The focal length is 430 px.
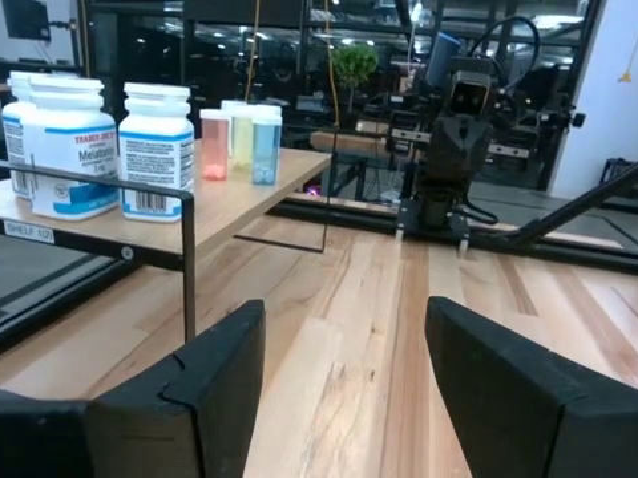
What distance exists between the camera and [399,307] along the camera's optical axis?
513 millimetres

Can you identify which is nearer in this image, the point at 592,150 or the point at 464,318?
the point at 464,318

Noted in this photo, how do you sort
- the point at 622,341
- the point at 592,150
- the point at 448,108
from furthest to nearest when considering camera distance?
the point at 592,150 > the point at 448,108 > the point at 622,341

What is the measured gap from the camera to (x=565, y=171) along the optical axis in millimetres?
3939

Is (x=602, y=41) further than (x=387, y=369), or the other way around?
(x=602, y=41)

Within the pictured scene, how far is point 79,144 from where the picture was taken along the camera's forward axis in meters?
0.249

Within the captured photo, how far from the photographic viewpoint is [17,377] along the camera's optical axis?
335mm

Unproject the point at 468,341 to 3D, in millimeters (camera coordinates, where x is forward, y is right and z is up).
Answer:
(83, 29, -20)

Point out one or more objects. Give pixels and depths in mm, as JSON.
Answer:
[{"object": "white bottles", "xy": [96, 126], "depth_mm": 258}]

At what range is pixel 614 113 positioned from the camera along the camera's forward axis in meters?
3.694

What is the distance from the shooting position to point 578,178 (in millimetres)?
3929

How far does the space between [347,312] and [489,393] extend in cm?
41.8

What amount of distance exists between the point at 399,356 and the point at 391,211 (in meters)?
0.444

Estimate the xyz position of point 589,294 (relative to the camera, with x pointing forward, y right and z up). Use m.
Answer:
(0.604, 0.375, -0.077)

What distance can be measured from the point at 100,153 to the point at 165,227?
0.202ft

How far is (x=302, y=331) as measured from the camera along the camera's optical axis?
444mm

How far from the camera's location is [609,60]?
359.9cm

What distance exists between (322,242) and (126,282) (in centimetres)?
30.5
